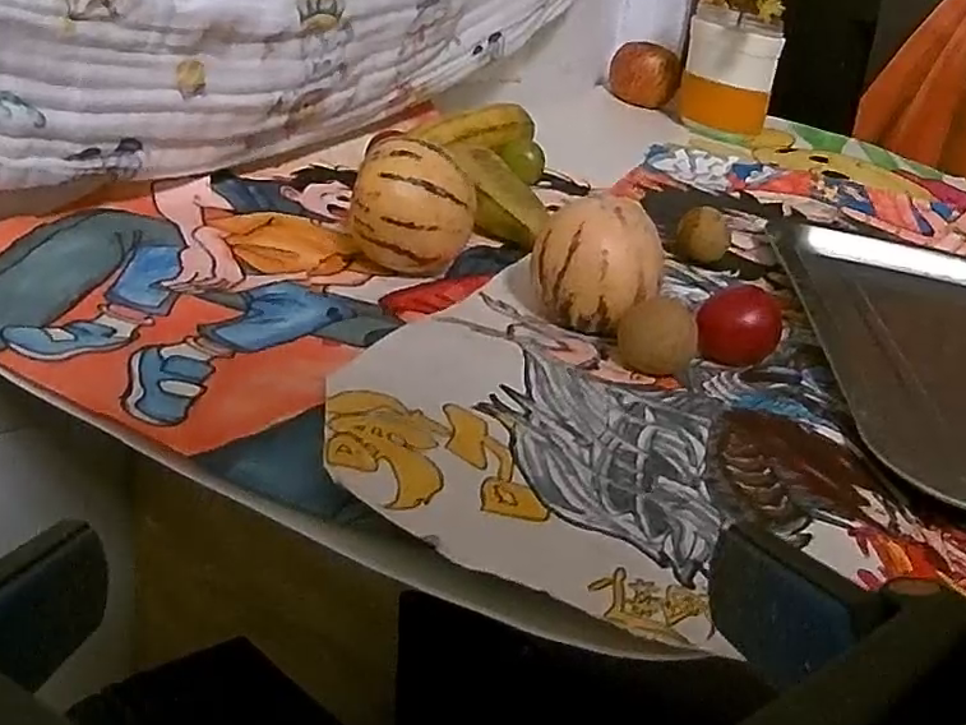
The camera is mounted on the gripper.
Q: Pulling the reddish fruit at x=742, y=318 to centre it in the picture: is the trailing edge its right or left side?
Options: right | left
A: right
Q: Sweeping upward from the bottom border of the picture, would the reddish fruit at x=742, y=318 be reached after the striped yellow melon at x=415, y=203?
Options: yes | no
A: no
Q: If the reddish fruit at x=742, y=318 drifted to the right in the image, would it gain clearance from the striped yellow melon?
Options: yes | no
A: yes
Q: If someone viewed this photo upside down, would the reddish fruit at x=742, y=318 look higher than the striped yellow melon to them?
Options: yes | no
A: yes
